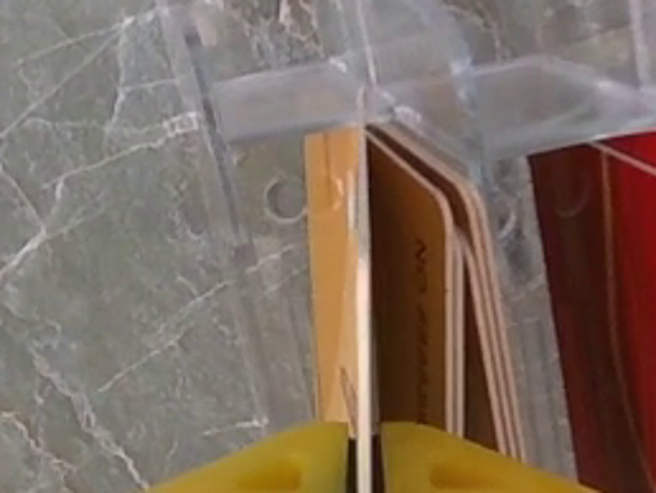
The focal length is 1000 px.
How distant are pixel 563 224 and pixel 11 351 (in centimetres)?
8.3

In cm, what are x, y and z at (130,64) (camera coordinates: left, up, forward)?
(2.7, 2.5, 13.7)

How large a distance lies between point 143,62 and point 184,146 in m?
0.013

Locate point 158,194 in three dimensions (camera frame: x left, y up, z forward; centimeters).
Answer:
(2.4, 0.8, 14.5)

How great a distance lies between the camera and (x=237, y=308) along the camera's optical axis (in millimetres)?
153

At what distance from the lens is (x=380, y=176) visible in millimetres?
106

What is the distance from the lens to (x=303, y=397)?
0.160 metres

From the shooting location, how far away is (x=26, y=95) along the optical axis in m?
0.138

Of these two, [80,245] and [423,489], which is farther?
[80,245]

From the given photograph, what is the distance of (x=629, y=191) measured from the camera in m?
0.112

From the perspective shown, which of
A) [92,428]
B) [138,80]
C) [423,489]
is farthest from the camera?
[92,428]

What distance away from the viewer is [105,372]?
156 mm

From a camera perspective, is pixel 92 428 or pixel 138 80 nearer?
pixel 138 80

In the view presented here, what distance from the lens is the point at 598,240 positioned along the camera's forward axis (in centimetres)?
12.1

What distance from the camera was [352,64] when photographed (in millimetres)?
139
